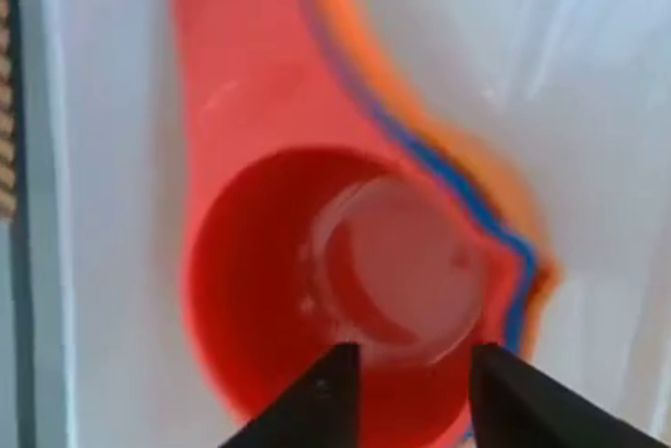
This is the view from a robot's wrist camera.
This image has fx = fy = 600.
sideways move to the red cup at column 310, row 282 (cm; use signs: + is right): -2.6
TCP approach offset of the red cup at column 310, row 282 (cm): 5.2
